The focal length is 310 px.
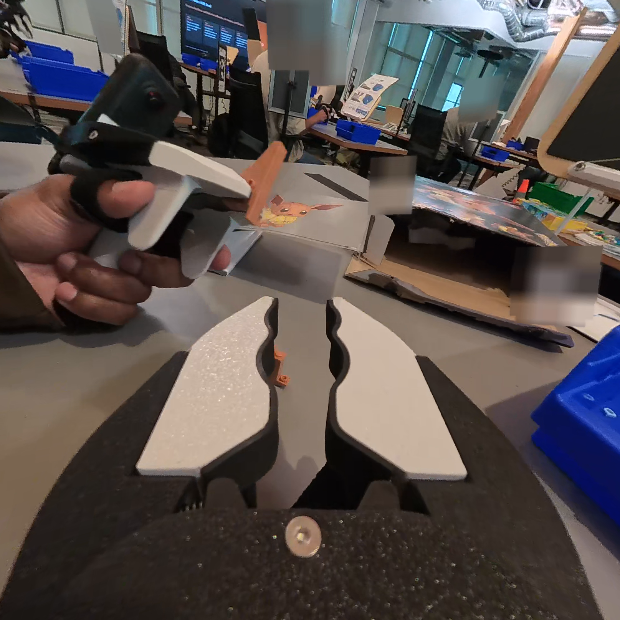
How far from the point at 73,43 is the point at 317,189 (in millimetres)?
6584

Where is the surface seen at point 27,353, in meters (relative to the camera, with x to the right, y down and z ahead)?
(-0.186, 0.029, 0.198)

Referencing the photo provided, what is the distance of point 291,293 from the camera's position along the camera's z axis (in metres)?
0.325

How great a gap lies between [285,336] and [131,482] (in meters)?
0.212

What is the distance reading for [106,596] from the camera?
0.041 metres

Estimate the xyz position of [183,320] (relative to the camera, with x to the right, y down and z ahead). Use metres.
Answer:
(-0.106, 0.009, 0.256)

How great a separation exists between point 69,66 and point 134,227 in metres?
1.750

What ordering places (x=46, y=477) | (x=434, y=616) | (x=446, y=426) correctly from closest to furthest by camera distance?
(x=434, y=616) < (x=446, y=426) < (x=46, y=477)

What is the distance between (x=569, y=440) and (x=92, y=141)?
13.19 inches

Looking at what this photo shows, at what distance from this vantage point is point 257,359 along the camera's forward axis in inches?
3.61

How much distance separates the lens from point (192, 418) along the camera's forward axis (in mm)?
72

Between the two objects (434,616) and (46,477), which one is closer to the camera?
(434,616)

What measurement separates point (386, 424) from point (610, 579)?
0.691ft

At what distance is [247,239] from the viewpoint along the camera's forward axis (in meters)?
0.386

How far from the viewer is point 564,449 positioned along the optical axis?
0.660 feet

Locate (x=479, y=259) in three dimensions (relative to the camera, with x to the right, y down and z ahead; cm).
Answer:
(27.7, -8.1, 51.8)

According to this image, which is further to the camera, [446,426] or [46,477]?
[46,477]

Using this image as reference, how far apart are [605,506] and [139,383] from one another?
308mm

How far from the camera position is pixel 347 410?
7.6 cm

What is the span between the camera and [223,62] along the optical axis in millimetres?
2367

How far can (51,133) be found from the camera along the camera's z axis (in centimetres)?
152.4

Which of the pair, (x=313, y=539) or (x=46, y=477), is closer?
(x=313, y=539)

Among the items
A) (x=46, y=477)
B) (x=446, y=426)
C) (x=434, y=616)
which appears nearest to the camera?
(x=434, y=616)
